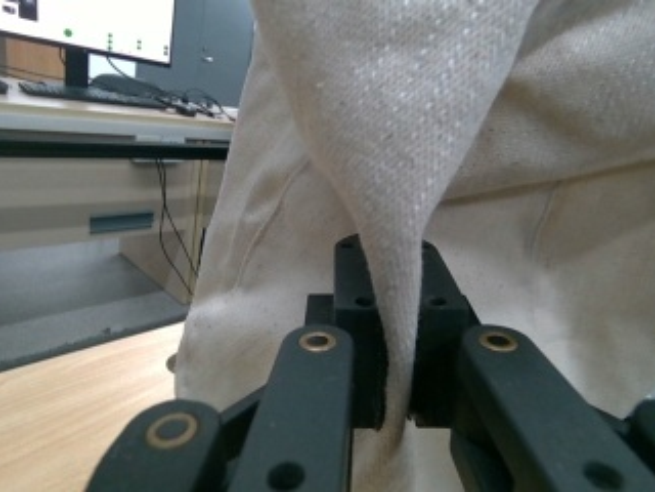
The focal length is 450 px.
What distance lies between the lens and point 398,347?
81 mm

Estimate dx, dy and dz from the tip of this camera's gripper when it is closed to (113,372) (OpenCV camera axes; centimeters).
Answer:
(-24.9, 13.3, 38.2)

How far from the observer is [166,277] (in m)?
1.852

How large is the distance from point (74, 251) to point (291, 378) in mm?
2282

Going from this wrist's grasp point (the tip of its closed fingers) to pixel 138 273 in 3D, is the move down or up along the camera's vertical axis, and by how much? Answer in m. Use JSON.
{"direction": "down", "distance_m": 0.115}

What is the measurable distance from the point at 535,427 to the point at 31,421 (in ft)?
1.608

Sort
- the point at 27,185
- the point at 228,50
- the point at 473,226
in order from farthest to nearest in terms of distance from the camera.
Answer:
the point at 228,50 > the point at 27,185 > the point at 473,226

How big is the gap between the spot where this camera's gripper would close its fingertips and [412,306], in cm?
3.2

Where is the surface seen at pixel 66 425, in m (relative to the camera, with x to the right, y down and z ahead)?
(-0.245, 0.168, 0.418)

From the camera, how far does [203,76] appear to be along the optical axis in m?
4.473

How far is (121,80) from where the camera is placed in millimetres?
1947

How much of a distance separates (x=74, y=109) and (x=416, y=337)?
145.2 centimetres

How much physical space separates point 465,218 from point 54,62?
206.5 centimetres

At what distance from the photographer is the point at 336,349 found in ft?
0.229

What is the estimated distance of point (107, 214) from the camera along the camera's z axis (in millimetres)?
1436

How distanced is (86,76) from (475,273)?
188.5 centimetres

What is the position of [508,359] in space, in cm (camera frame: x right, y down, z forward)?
(2.7, 1.7, 6.6)

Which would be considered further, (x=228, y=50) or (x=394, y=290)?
(x=228, y=50)

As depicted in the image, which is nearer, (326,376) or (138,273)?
(326,376)

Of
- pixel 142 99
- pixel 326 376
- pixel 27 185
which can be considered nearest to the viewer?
pixel 326 376

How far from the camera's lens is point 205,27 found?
4.318m

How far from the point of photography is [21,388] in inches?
17.63

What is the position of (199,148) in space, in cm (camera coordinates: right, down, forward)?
(-36.6, -27.8, 127.7)

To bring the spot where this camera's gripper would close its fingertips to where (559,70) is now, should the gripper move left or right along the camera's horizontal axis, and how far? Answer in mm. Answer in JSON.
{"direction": "right", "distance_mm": 51}

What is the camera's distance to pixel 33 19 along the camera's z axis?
1410 millimetres

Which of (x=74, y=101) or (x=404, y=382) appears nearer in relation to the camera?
(x=404, y=382)

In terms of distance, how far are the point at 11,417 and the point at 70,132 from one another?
1042 millimetres
